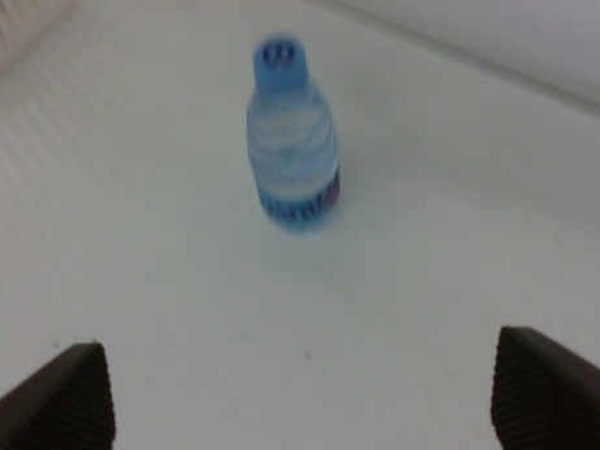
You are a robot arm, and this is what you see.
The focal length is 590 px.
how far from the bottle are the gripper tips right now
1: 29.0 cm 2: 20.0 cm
1

